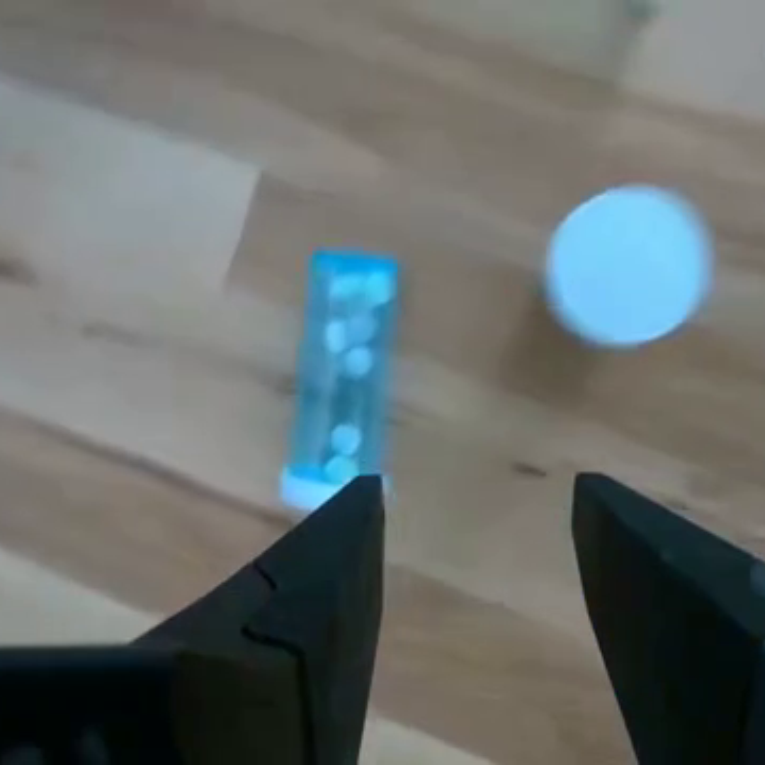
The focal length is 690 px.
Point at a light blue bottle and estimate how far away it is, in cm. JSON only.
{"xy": [347, 353], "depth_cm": 18.2}
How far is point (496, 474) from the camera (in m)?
0.185
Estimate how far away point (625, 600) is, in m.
0.085
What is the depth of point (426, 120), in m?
0.179
